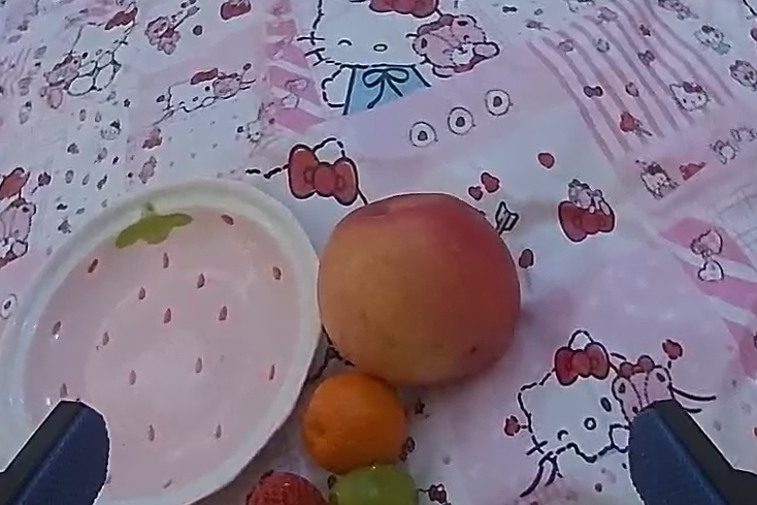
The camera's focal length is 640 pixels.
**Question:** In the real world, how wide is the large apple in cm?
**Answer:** 8.0 centimetres

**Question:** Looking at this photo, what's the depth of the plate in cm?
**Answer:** 33.7 centimetres

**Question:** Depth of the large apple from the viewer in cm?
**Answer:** 23.0 centimetres

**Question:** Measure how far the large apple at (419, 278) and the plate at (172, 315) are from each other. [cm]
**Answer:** 16.8 centimetres

